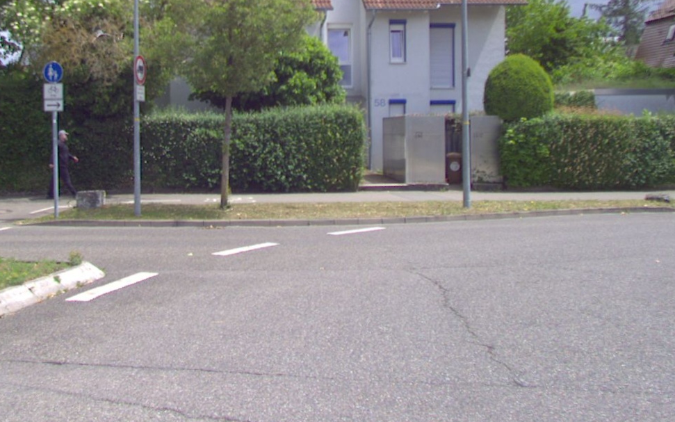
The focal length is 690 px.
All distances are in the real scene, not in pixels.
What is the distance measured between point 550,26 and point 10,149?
3079cm

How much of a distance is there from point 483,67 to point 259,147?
10.7 metres

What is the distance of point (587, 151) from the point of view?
20.9 m

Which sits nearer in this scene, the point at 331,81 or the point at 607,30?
the point at 331,81

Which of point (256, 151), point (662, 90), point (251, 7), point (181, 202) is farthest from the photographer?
point (662, 90)

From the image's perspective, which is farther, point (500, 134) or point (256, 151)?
point (500, 134)

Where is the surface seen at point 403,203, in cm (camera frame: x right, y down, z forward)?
(159, -21, 1783)

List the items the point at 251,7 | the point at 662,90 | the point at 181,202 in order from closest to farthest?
the point at 251,7, the point at 181,202, the point at 662,90

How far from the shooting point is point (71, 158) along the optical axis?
17794 mm

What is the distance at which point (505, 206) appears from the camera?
17.3 m

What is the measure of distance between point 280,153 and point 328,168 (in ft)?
4.72

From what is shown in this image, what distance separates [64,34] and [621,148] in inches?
622

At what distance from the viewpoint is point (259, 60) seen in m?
14.2

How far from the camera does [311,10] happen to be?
1354 centimetres

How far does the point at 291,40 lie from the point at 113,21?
20.8ft

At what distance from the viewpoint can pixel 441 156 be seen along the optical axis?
20618 mm

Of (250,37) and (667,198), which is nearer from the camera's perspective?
(250,37)

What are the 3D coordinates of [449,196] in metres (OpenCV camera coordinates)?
(2.97, -0.41, 19.55)

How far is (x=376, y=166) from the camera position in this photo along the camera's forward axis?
80.3 ft

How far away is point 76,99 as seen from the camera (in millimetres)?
17806

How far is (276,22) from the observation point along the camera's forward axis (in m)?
13.2

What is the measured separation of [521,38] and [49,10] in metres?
30.1

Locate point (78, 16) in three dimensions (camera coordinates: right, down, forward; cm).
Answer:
(-657, -479, 1661)
